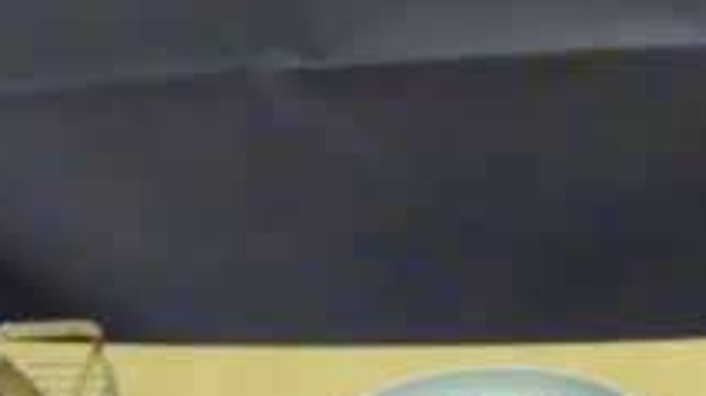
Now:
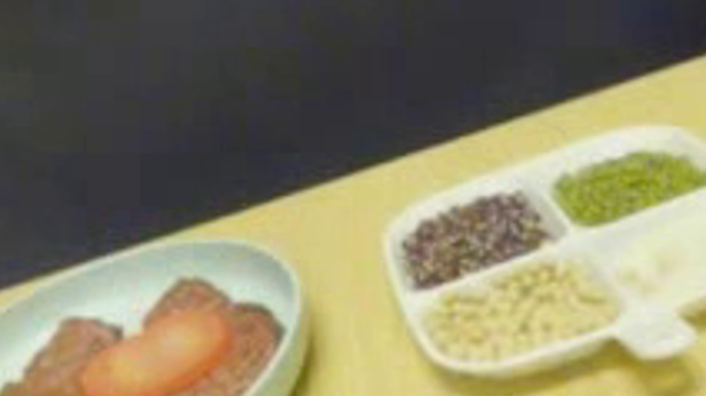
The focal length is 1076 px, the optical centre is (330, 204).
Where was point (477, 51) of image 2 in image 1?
out of view
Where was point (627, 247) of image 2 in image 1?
out of view
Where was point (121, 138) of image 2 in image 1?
[484, 236]
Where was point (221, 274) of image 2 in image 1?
out of view
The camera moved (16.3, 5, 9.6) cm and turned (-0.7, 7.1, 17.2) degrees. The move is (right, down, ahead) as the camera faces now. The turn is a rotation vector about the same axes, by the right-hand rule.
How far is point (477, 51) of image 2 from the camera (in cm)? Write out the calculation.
Match in image 1: out of view, so can't triangulate
Depth by eye: about 73.5 cm
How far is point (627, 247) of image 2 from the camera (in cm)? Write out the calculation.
Match in image 1: out of view, so can't triangulate
Depth by eye: about 43.4 cm
